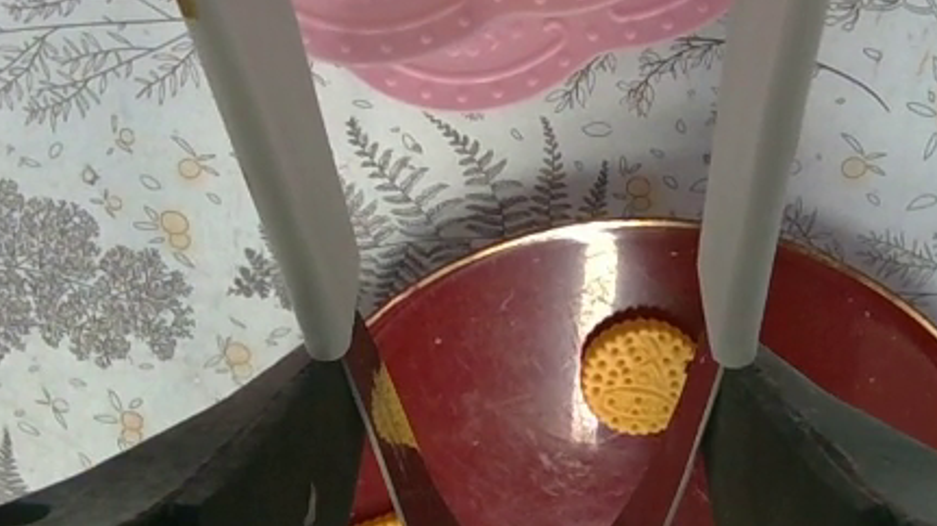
> Does hugging the left side of the frame give less or more clearance from the yellow biscuit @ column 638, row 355 than hugging the right side?
A. more B. less
A. more
> Suppose the right side of the image were blacked out. Would the yellow biscuit be hidden?
A. no B. yes
B. yes
